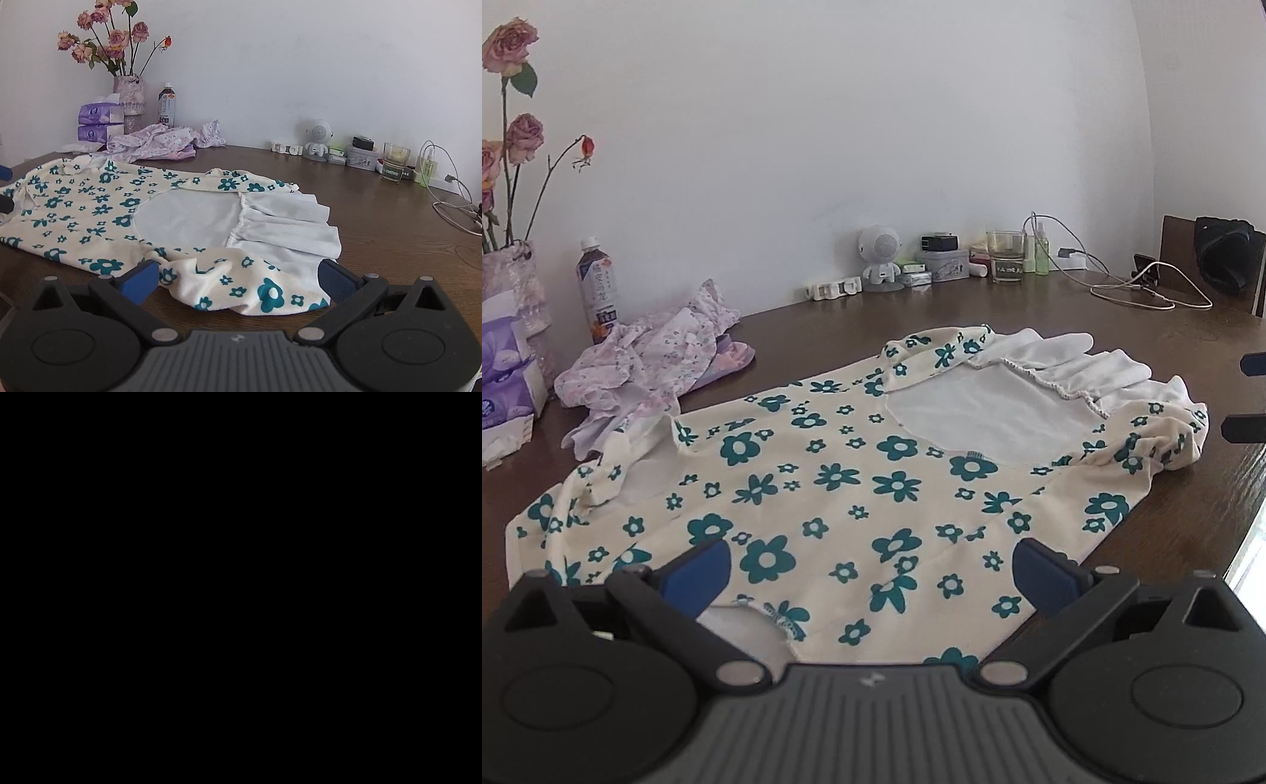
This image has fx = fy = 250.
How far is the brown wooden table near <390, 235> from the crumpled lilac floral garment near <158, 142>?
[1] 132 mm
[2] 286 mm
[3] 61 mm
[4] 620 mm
4
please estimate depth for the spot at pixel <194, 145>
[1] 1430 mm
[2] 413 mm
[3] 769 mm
3
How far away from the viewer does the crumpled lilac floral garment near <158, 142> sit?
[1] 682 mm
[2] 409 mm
1
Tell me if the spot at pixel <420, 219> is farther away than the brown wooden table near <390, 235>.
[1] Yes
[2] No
1
